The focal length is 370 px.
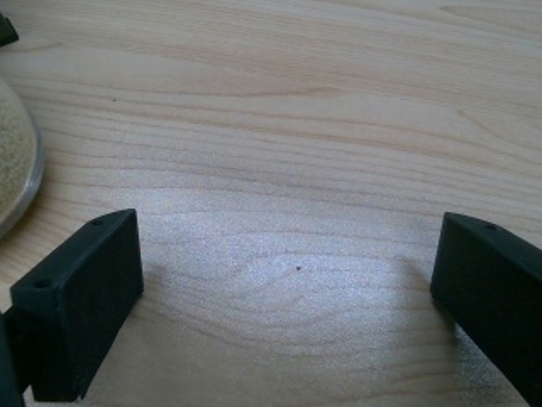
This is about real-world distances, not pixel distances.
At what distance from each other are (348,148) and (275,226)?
3.0cm

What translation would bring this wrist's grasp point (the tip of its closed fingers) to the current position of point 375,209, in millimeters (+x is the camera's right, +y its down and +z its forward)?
(21, -5, -26)

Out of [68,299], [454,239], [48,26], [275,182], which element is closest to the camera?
[68,299]

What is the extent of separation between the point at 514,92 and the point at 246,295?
98 mm

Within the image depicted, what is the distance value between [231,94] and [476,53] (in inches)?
3.12

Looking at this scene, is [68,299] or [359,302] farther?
[359,302]

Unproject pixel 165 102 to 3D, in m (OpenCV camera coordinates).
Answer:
(-0.029, -0.028, 0.099)

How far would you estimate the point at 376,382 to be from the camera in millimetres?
68

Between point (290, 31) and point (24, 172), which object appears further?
point (290, 31)

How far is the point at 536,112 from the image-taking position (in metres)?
0.106

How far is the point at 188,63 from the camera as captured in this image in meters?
0.108

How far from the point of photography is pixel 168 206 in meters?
0.083

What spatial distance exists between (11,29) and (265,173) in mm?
90

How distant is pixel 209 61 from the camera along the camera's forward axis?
108mm

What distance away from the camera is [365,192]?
8.9 centimetres

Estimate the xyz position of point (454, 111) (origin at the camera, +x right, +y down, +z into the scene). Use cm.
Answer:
(5.1, -2.6, 10.4)

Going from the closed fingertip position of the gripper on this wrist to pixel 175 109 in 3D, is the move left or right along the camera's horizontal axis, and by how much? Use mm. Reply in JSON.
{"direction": "left", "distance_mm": 29}

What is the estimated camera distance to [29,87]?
0.325 feet

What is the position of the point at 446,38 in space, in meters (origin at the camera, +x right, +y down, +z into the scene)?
(0.057, -0.053, 0.121)

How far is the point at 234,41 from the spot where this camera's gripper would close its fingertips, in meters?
0.059

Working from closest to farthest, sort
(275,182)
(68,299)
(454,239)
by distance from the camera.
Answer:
(68,299) < (454,239) < (275,182)

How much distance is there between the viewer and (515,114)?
0.105 metres

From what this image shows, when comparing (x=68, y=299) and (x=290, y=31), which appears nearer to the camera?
(x=68, y=299)

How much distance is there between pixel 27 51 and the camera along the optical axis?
10.7 centimetres

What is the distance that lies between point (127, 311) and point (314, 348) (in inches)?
1.38

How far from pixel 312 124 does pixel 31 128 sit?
6.7 centimetres

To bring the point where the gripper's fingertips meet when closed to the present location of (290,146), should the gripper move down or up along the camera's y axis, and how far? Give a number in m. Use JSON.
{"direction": "up", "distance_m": 0.021}
